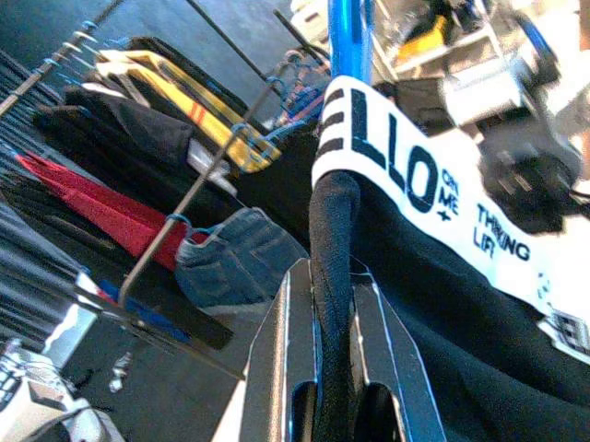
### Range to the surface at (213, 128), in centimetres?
approx. 91 cm

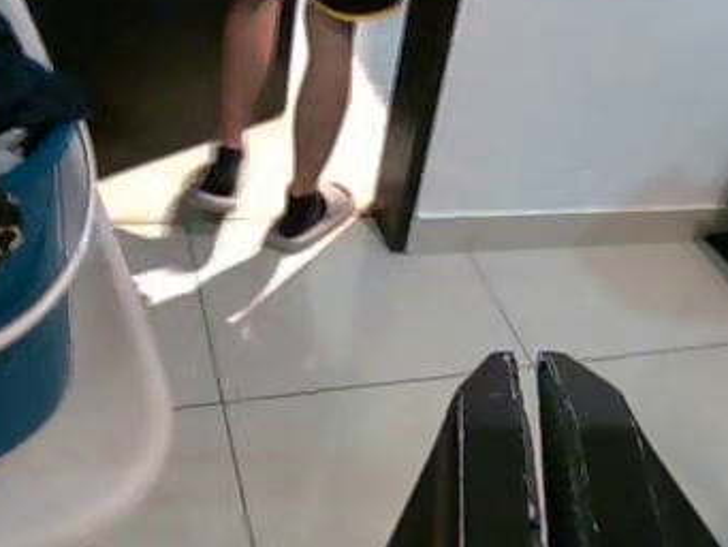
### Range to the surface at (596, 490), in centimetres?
approx. 8 cm

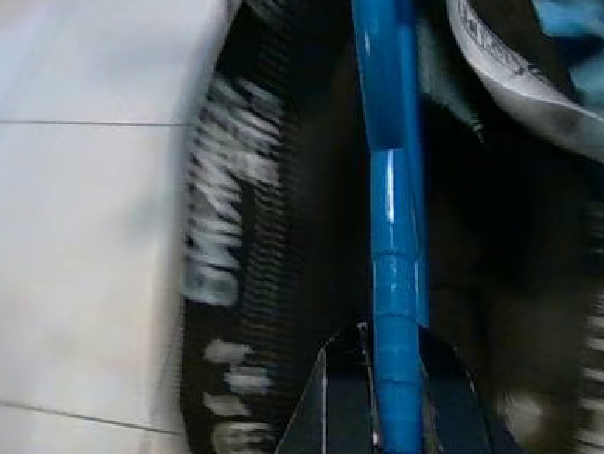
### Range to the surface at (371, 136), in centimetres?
approx. 10 cm

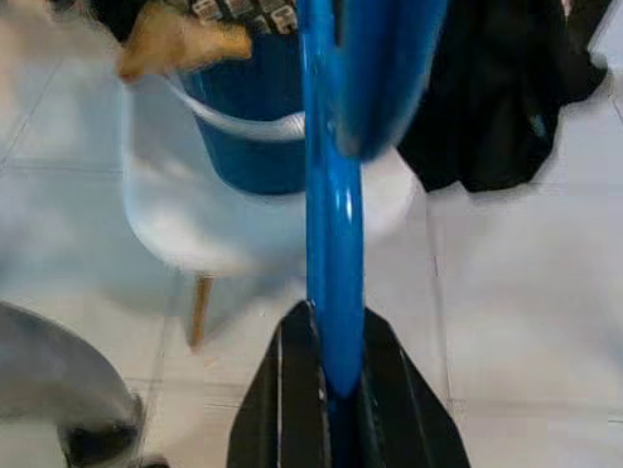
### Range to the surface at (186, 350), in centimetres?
approx. 96 cm

